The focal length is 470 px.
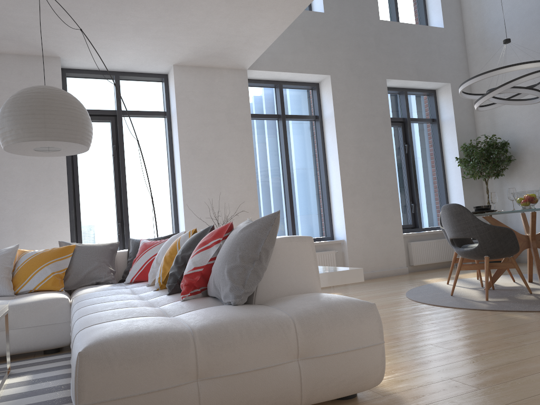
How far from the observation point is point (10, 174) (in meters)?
5.07

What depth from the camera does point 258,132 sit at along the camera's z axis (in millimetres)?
6794

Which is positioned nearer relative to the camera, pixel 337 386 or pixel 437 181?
pixel 337 386

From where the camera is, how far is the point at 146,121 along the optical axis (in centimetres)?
617

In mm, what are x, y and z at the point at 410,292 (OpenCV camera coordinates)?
(1496, 962, 4977)

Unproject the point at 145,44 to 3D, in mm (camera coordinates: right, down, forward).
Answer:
(-1395, -1775, 5255)

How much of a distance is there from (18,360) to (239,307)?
2.27 metres

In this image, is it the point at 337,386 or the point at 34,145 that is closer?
the point at 337,386

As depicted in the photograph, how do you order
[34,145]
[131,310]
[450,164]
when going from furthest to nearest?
[450,164], [34,145], [131,310]

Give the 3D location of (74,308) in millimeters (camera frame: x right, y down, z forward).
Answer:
(-1245, 672, 2971)

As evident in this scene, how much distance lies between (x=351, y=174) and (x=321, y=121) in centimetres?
96

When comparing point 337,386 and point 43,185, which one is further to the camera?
point 43,185

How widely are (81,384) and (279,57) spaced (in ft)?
18.6

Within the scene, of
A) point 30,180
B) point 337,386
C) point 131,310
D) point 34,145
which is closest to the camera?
point 337,386

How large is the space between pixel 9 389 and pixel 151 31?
146 inches

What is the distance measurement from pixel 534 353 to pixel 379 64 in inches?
219

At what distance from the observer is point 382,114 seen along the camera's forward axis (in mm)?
7127

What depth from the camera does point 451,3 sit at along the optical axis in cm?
794

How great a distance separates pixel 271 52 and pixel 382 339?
5224 millimetres

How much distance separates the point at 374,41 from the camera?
284 inches

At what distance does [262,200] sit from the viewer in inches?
264

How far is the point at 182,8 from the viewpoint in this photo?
453 cm

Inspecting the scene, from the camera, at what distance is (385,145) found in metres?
7.09
